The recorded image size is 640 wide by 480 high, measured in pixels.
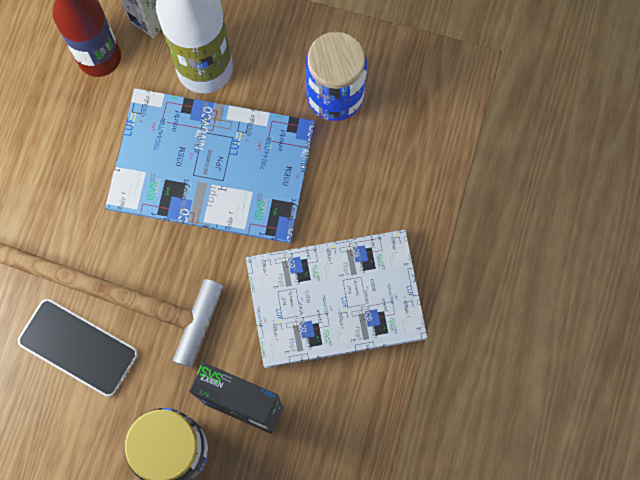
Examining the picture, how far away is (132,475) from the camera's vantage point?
4.416 ft

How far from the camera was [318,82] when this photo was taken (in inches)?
53.00

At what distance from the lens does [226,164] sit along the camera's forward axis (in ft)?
4.685

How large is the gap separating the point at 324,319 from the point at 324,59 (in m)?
0.323

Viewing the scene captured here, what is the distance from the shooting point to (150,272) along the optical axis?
1.405 metres

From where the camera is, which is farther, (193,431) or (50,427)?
(50,427)

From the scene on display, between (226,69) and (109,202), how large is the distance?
0.757ft

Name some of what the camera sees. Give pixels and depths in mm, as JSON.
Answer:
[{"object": "hammer", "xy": [128, 298], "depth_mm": 1372}, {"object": "phone", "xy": [78, 347], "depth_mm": 1375}]

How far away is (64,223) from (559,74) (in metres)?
1.320

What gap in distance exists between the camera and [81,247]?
1.413 meters

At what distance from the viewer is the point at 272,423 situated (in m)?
1.294

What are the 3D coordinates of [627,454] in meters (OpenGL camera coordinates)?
(0.614, -0.428, -2.183)

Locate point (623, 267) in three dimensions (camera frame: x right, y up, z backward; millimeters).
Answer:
(630, -57, -2272)

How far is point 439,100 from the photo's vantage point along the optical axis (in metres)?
1.460

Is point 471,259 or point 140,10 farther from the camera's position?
point 471,259

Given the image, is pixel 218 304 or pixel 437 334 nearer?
pixel 218 304

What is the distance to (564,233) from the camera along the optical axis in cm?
228.9

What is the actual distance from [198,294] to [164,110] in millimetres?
254
